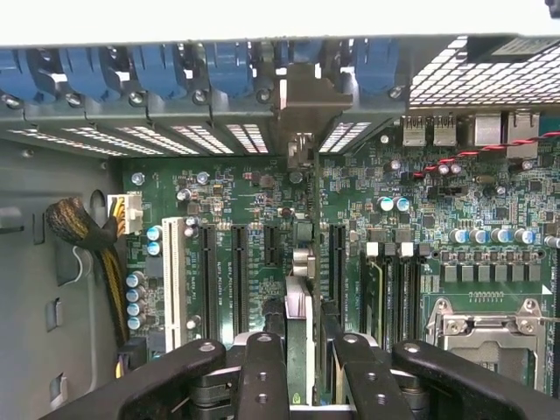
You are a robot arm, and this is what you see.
Input: Please report the distance between the lens and the motherboard at (x=455, y=227).
Output: 216 mm
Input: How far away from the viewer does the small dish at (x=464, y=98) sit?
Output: small dish not found
